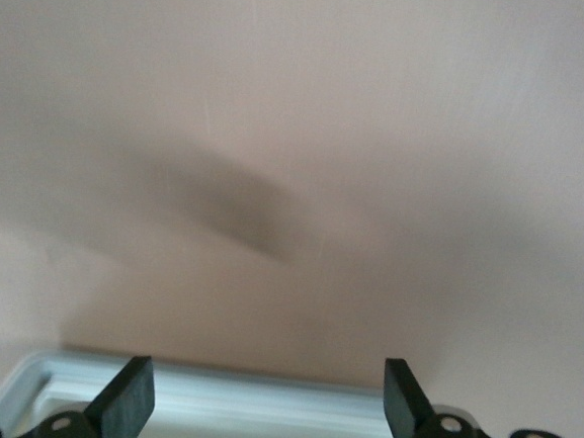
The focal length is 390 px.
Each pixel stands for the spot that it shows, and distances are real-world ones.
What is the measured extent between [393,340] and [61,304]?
0.223m

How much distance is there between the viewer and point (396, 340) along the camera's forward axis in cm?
27.0

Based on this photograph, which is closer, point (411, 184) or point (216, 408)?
point (411, 184)

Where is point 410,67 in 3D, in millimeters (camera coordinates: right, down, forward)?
(57, -73, 191)

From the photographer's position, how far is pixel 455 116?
0.663 ft

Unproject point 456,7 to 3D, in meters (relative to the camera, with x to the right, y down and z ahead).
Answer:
(0.075, -0.096, 0.180)

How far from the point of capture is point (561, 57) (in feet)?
0.623

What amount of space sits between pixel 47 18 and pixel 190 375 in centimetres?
22.9

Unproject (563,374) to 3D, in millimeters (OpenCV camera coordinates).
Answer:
(203, 117, 287)

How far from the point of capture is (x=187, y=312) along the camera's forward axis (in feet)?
0.840

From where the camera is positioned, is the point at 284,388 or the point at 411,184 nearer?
the point at 411,184

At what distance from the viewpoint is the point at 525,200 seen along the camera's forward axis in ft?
0.733

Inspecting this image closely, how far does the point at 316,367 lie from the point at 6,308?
212 mm

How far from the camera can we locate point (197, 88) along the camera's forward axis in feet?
0.637

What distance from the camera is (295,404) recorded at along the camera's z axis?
0.914ft

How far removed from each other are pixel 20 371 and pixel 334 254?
21.2cm

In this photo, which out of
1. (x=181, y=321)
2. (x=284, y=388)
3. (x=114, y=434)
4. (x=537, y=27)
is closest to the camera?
(x=114, y=434)

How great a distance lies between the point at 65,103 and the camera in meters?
0.196

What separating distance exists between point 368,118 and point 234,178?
0.078 metres

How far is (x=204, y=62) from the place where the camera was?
0.189 m

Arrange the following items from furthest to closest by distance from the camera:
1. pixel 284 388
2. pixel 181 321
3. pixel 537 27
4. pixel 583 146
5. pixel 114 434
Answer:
pixel 284 388 → pixel 181 321 → pixel 583 146 → pixel 537 27 → pixel 114 434

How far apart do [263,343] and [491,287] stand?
0.155 meters

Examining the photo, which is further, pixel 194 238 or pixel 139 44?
pixel 194 238
